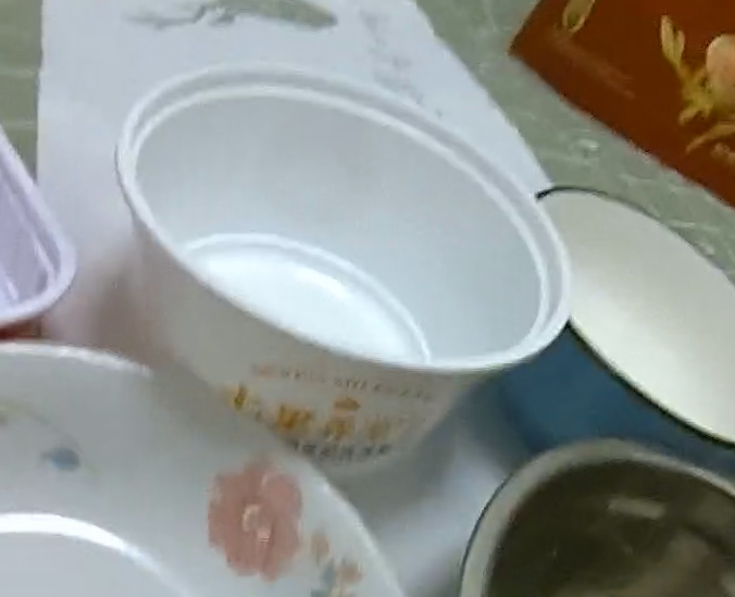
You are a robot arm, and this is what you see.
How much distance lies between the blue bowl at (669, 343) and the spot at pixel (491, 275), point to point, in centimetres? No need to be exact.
Approximately 11 centimetres.
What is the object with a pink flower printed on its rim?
It is a white plate or shallow dish.
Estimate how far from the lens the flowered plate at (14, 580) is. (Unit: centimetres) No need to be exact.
Approximately 18 centimetres.
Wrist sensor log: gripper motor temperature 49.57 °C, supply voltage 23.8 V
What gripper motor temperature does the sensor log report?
The gripper motor temperature is 49.57 °C.
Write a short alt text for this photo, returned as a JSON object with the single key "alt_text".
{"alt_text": "An empty white tub with printed lettering, surrounded by a floral dish and other containers on a greenish surface"}
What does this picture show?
It shows a close view of an empty white tub on a pale sheet, with a floral dish, a blue container with a pale inside, a dark-looking bowl and part of a lilac container around it.
